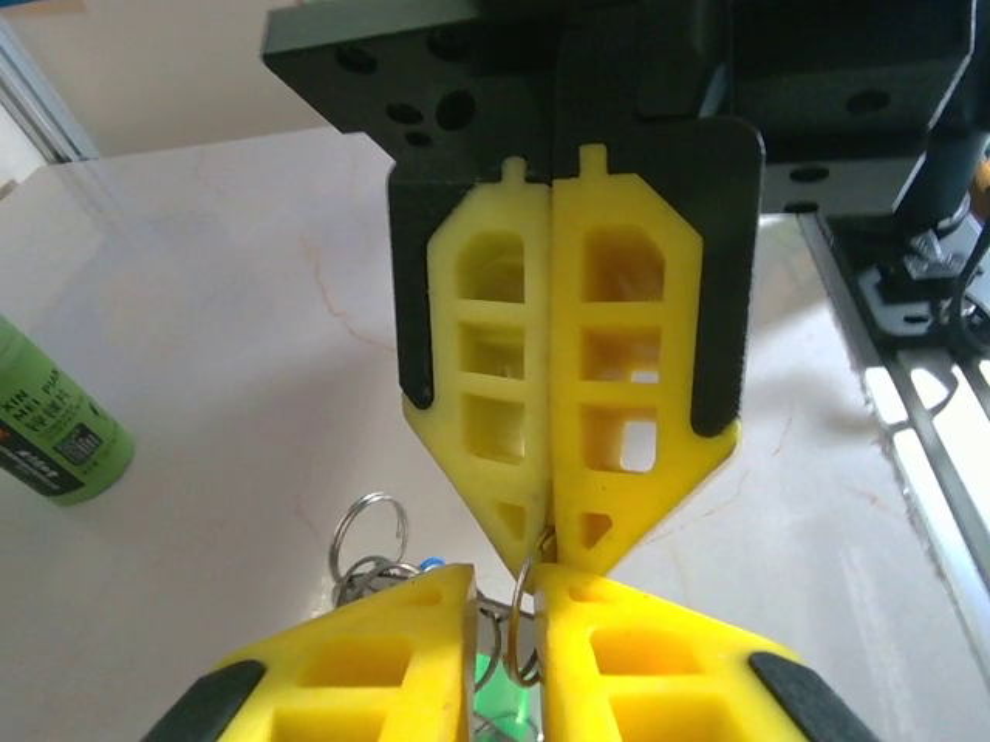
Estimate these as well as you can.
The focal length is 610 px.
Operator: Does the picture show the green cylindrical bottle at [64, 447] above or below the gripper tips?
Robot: above
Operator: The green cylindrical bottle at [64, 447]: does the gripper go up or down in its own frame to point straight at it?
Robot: down
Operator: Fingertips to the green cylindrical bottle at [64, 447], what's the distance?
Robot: roughly 290 millimetres
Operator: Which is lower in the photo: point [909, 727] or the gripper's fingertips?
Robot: point [909, 727]
